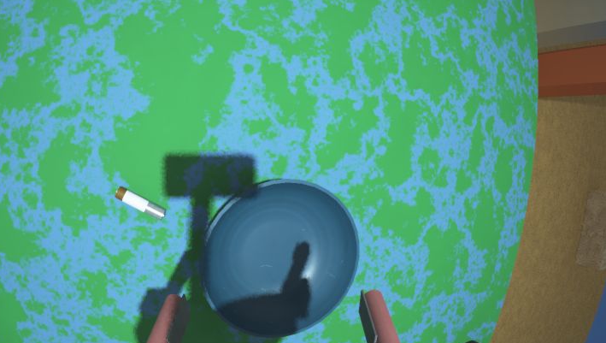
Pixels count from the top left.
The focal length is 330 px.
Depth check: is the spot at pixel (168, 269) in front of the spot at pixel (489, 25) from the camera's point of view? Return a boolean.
True
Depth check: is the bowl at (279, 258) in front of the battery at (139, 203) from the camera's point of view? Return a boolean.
False
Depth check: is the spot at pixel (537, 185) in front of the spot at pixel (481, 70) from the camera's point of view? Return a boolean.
False
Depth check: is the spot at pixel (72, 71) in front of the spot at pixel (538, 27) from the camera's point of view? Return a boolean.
True
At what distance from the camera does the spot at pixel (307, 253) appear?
0.313 meters
